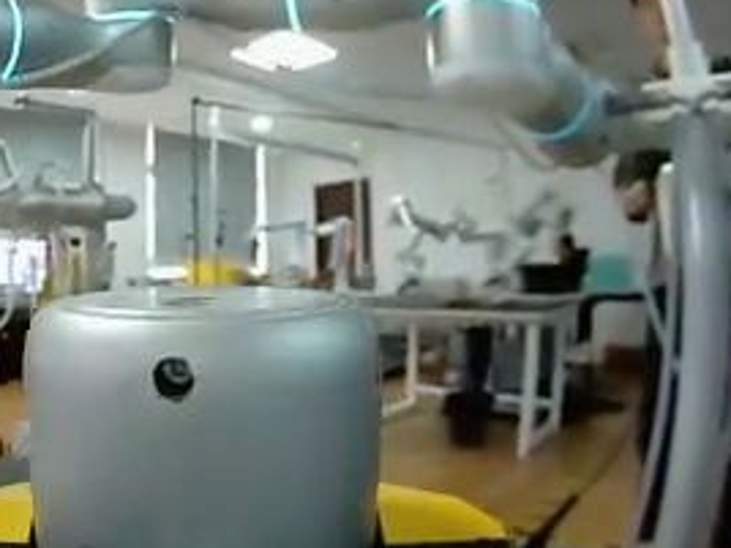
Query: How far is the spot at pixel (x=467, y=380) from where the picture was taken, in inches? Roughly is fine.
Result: Around 145 inches
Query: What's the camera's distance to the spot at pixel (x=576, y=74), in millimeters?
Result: Around 684 millimeters
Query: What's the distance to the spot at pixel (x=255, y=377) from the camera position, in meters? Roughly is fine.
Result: Around 0.07 meters
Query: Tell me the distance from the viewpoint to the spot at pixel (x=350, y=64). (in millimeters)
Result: Around 4369 millimeters
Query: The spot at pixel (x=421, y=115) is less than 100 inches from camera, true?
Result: No
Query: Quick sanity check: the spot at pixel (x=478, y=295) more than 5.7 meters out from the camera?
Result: No
